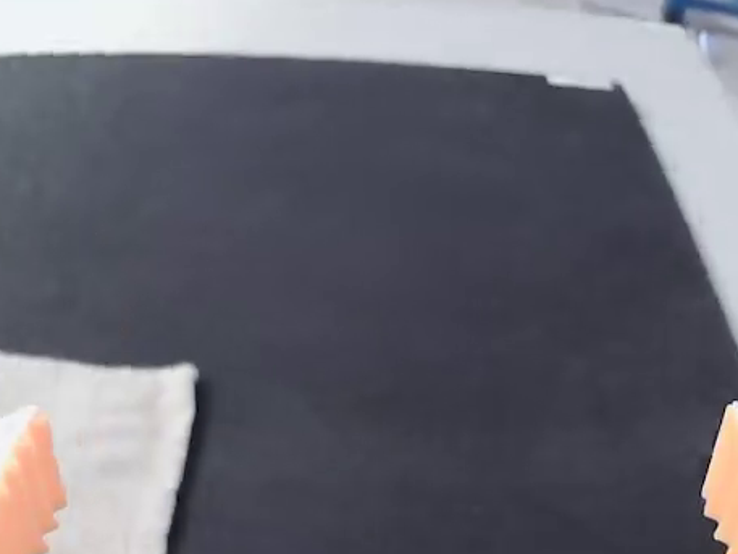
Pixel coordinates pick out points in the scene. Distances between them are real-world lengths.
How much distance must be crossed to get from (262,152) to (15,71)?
0.314m

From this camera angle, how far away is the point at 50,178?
646mm

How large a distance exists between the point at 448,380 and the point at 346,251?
0.132m

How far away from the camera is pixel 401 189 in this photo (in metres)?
0.647

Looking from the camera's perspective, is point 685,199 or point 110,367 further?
point 685,199

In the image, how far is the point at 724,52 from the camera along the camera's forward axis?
3.063 m

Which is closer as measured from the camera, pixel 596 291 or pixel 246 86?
pixel 596 291

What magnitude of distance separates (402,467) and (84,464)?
162 millimetres

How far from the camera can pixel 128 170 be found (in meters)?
0.656

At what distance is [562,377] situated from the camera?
0.498 metres

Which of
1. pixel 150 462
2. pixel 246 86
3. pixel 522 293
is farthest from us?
pixel 246 86

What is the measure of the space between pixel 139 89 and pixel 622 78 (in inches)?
18.68

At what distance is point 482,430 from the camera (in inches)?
18.24

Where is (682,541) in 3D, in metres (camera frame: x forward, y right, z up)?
(0.403, 0.156, -0.132)

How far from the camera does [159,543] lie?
0.390m

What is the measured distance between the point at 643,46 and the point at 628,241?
432 mm

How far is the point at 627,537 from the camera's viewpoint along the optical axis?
0.406 metres

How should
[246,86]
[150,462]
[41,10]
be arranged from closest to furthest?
[150,462]
[246,86]
[41,10]

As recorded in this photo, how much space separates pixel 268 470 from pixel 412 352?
0.391ft

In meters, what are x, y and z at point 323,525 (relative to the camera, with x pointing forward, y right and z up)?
(0.408, -0.021, -0.118)

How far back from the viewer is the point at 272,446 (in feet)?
1.467

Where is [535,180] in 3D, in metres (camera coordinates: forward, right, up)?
(0.671, 0.127, 0.075)

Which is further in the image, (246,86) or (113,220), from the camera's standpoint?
(246,86)
